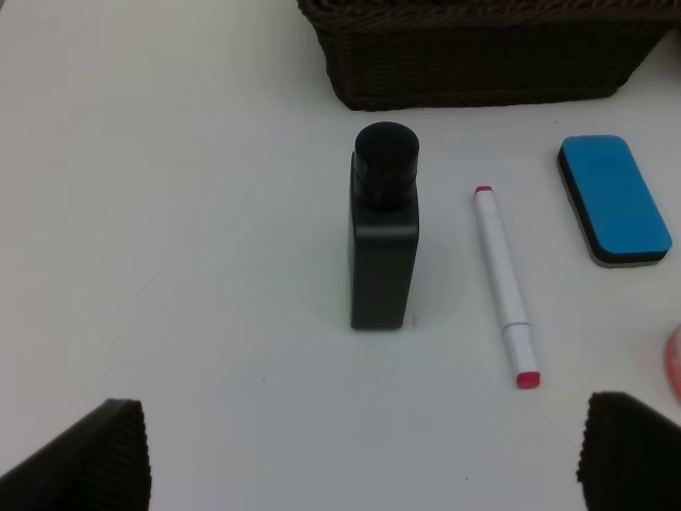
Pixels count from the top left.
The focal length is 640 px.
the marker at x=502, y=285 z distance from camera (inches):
17
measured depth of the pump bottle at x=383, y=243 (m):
0.33
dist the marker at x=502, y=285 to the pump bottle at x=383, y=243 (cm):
12
